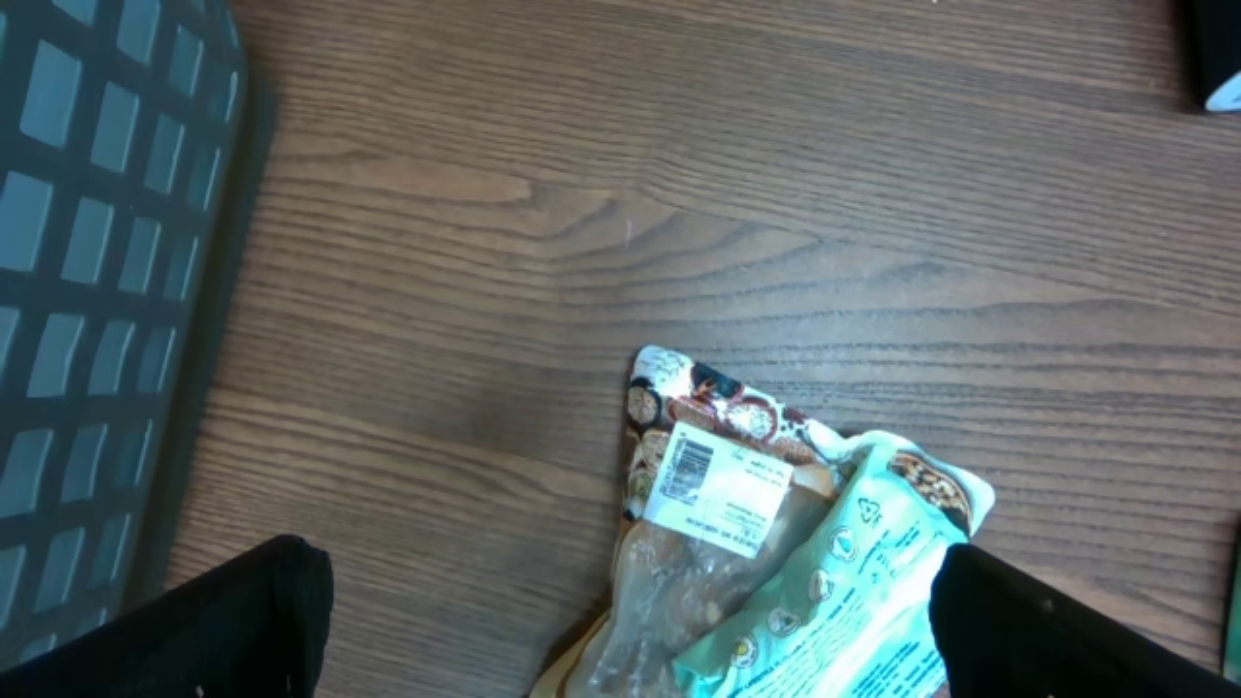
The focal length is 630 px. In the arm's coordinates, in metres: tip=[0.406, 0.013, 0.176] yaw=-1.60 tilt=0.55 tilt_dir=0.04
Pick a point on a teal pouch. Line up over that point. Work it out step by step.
Teal pouch: at (852, 580)
Going straight down, the gripper lands at: (636, 474)
Offset right in the image ≈ 0.078 m
Offset up in the image ≈ -0.036 m
Image right, in the arm's axes = (cos(yaw), sin(yaw)) = (cos(-1.60), sin(-1.60)) = (-0.029, -1.000)
Image up, in the arm's axes = (-sin(yaw), cos(yaw)) = (1.000, -0.029)
Move = offset right · image right + offset up · image up = 0.078 · (-0.029, -1.000) + (-0.036) · (1.000, -0.029) = (-0.038, -0.077) m
Goal = tip + move = (0.406, 0.013) + (-0.038, -0.077) = (0.368, -0.064) m
Length of the move = √((-0.038)² + (-0.077)²) = 0.086 m
Lined up to begin with (within 0.02 m)? 0.086 ≥ 0.02, so no
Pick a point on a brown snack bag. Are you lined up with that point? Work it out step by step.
Brown snack bag: at (708, 483)
Going straight down, the gripper lands at: (636, 474)
Offset right in the image ≈ 0.028 m
Offset up in the image ≈ -0.003 m
Image right, in the arm's axes = (cos(yaw), sin(yaw)) = (cos(-1.60), sin(-1.60)) = (-0.029, -1.000)
Image up, in the arm's axes = (-sin(yaw), cos(yaw)) = (1.000, -0.029)
Move = offset right · image right + offset up · image up = 0.028 · (-0.029, -1.000) + (-0.003) · (1.000, -0.029) = (-0.004, -0.028) m
Goal = tip + move = (0.406, 0.013) + (-0.004, -0.028) = (0.402, -0.015) m
Length of the move = √((-0.004)² + (-0.028)²) = 0.028 m
Lined up (within 0.02 m)? 0.028 ≥ 0.02, so no
